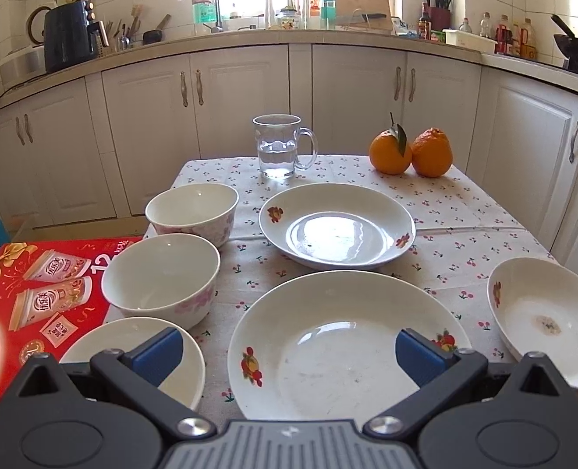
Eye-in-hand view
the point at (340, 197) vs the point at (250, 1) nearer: the point at (340, 197)
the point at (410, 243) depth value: 32.6 centimetres
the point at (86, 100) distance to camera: 106.8 centimetres
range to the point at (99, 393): 7.5 centimetres
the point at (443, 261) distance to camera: 35.1 centimetres
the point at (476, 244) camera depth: 37.9 centimetres
